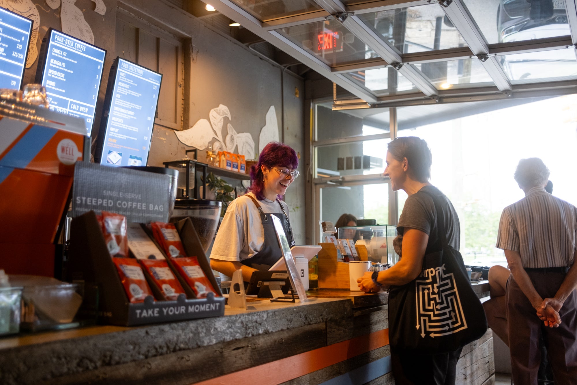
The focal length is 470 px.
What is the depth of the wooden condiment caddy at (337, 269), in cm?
221.3
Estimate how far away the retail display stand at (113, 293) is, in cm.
100.5
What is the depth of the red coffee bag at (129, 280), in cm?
98.6
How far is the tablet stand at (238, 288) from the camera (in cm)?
140.6
